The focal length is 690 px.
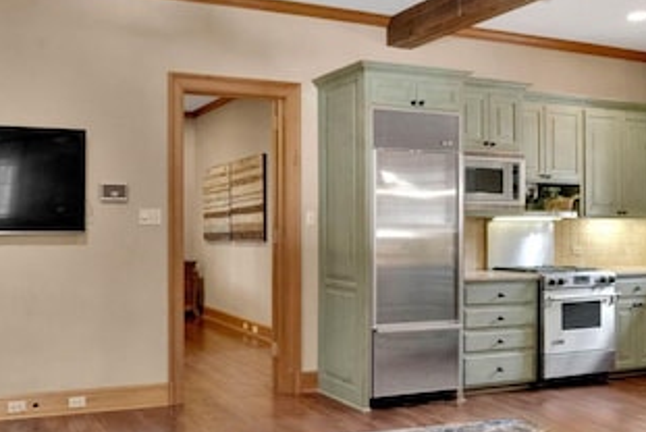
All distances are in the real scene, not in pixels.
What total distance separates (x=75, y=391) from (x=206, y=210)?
475 centimetres

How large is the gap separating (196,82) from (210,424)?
2341 millimetres

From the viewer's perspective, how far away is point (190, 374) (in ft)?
18.3

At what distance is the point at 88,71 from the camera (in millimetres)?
4419

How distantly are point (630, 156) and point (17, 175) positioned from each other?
5207 mm

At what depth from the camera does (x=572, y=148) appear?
6.24m

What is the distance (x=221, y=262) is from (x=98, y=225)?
4066 millimetres

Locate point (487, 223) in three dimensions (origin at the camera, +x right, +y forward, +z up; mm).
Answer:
(1345, 6032, -66)

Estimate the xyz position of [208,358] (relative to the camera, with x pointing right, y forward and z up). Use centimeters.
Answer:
(-108, 629, -133)

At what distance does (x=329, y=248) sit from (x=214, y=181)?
375cm

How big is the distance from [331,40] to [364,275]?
1856 mm

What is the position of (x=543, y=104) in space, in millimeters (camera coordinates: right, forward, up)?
(1801, 6080, 925)

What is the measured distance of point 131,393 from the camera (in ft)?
14.8

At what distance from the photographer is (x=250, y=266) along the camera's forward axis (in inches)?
302

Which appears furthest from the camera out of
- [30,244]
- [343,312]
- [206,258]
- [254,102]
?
[206,258]

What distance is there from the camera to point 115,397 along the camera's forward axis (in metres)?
4.43

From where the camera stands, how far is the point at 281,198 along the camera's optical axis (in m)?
5.16

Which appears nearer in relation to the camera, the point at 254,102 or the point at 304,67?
the point at 304,67

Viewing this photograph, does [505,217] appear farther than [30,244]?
Yes

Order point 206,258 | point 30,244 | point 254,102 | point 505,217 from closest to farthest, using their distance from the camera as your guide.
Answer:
1. point 30,244
2. point 505,217
3. point 254,102
4. point 206,258

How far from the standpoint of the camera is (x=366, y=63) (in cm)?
478

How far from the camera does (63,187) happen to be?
431 centimetres

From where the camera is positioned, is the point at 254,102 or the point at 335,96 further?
the point at 254,102
